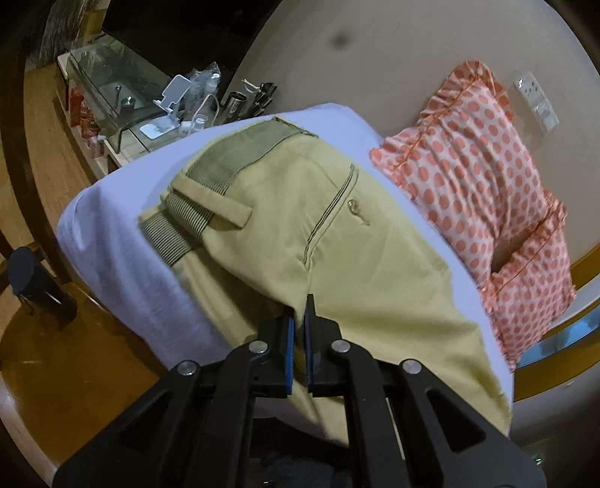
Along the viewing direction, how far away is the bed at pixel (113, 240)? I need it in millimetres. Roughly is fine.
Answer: 123 millimeters
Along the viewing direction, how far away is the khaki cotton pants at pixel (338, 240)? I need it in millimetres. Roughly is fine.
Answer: 161 millimeters
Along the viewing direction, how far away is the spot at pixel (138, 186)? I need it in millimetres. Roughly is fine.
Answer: 131 millimeters
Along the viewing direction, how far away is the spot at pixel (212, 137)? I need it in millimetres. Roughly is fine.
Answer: 185 millimeters
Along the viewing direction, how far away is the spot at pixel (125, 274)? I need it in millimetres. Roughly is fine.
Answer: 129 millimeters
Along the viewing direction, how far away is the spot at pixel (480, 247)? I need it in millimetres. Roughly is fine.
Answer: 421 millimeters
